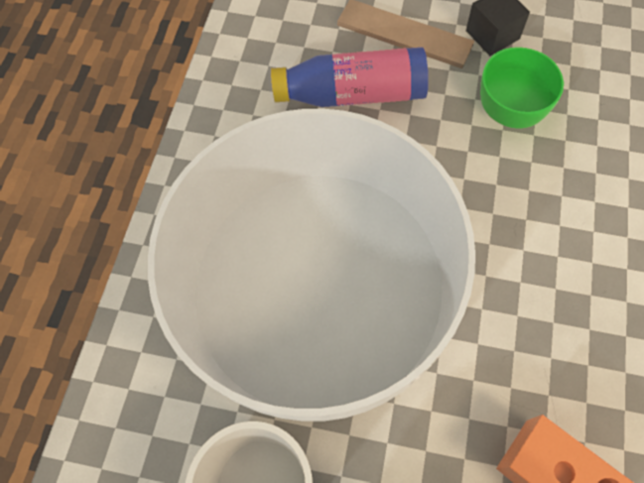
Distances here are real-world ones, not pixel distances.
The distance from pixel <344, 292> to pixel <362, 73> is 0.19 meters.
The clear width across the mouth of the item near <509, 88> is 0.07 meters.
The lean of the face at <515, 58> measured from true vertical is 6°.
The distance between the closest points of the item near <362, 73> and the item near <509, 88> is 0.05 meters.
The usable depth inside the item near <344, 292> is 0.08 meters.
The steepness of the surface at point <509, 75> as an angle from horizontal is 0°.
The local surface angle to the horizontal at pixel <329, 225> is 0°.
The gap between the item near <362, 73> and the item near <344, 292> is 0.06 meters.
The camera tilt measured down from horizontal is 68°.
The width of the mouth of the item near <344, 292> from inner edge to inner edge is 0.21 meters.
